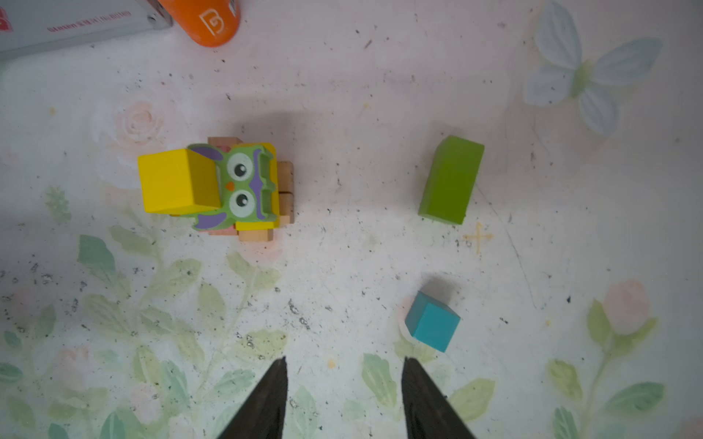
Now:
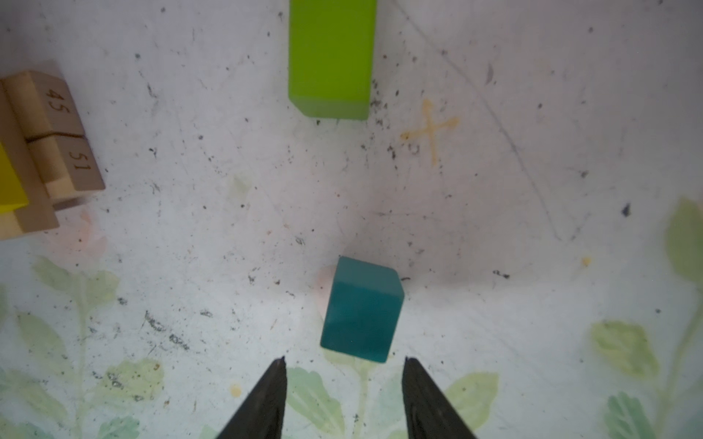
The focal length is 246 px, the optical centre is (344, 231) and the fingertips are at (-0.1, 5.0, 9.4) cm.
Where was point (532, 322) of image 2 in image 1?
[517, 352]
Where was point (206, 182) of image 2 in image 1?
[353, 233]
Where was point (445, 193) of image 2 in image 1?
[480, 270]
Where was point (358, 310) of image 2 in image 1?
[435, 320]
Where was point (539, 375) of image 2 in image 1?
[518, 386]
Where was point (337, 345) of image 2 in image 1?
[422, 340]
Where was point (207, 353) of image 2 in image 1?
[320, 334]
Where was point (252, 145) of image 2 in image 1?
[385, 221]
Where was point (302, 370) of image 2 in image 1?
[378, 357]
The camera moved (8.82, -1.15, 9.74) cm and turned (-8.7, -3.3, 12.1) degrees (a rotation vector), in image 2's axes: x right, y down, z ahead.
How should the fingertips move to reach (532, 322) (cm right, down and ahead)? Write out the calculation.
In image 1: (517, 352)
Lens distortion: small, but non-square pixels can throw off triangulation
Depth by eye: about 12.6 cm
Right of the camera: about 9.7 cm
Down from the camera: about 4.3 cm
From the fingertips = (right, down, depth) - fingertips = (9.7, 4.3, 12.6) - (-0.1, 5.0, 9.4) = (9.8, -0.7, 3.2) cm
Would the fingertips close on that exact spot? no
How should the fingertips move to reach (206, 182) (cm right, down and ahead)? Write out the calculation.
In image 1: (353, 233)
Lens distortion: small
With the camera's turn undone = (353, 233) rotated by (8.7, 3.3, -12.1) degrees = (364, 192)
Parallax in x = 364 - 206 = 158 px
Pixels from centre = 364 - 344 = 20 px
Depth = (focal length * move right - pixels from centre * move ahead) / parallax = (246 * 8.82 - 20 * 9.74) / 158 = (2169.72 - 194.8) / 158 = 1974.92 / 158 = 12.5 cm
Right of the camera = (x - centre x) * depth / focal length = (206 - 344) * 12.5 / 246 = -7.0 cm
Down from the camera = (y - centre y) * depth / focal length = (182 - 231) * 12.5 / 246 = -2.5 cm
From the fingertips = (right, down, depth) - fingertips = (-7.0, -2.5, 12.5) - (-0.1, 5.0, 9.4) = (-6.9, -7.5, 3.1) cm
Would the fingertips close on that exact spot? no
